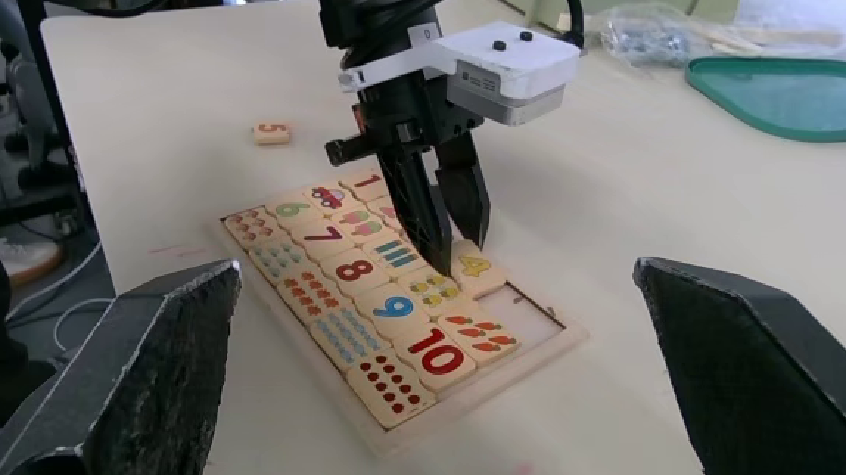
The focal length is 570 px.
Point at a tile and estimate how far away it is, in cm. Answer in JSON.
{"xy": [385, 384], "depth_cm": 26.0}
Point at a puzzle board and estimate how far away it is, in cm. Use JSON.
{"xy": [410, 347], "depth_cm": 27.7}
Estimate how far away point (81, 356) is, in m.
0.065
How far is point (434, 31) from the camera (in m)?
0.284
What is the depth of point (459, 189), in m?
0.340
